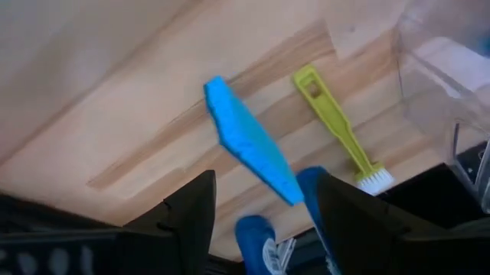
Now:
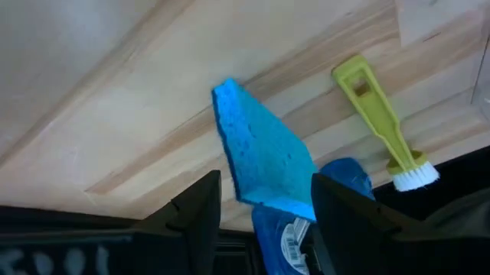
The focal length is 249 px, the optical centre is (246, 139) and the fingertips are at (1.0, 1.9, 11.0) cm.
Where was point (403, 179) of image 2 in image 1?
[366, 185]
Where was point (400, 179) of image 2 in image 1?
[364, 184]
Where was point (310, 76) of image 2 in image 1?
[276, 79]
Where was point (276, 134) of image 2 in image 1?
[258, 131]
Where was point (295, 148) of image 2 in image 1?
[274, 148]
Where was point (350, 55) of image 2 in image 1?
[303, 64]
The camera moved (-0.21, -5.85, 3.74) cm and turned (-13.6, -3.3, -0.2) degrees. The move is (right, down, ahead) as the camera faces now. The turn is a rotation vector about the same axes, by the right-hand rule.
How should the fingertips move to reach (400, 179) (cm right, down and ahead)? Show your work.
In image 1: (364, 184)
Lens distortion: small
Without the rotation = (364, 184) rotated by (13.6, 3.3, 0.2) degrees = (380, 125)
Parallax in y = 125 − 179 = -54 px
Pixels from centre = 125 − 139 = -14 px
Depth = (focal length × move down − pixels from centre × move ahead) / parallax = (249 × (-5.85) − (-14) × 3.74) / (-54) = (-1456.65 − (-52.36)) / (-54) = -1404.29 / (-54) = 26.0 cm
Right of the camera ≈ 16.2 cm
Down from the camera ≈ 4.3 cm
From the fingertips = (right, down, depth) − fingertips = (16.2, 4.3, 26.0) − (1.0, 1.9, 11.0) = (15.2, 2.4, 15.0) cm
Would the fingertips close on that exact spot? no
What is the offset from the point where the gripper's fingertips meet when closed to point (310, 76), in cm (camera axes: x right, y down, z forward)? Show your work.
In image 1: (276, 79)
Lens distortion: small
Without the rotation = (276, 79) rotated by (13.6, 3.3, 0.2) degrees = (295, 11)
Parallax in y = 11 − 76 = -65 px
Pixels from centre = 11 − 139 = -128 px
Depth = (focal length × move down − pixels from centre × move ahead) / parallax = (249 × (-5.85) − (-128) × 3.74) / (-65) = (-1456.65 − (-478.72)) / (-65) = -977.93 / (-65) = 15.0 cm
Right of the camera = (x − centre x) × depth / focal length = (310 − 246) × 15.0 / 249 = 3.9 cm
Down from the camera = (y − centre y) × depth / focal length = (76 − 139) × 15.0 / 249 = -3.8 cm
From the fingertips = (right, down, depth) − fingertips = (3.9, -3.8, 15.0) − (1.0, 1.9, 11.0) = (2.9, -5.7, 4.0) cm
Would the fingertips close on that exact spot? no
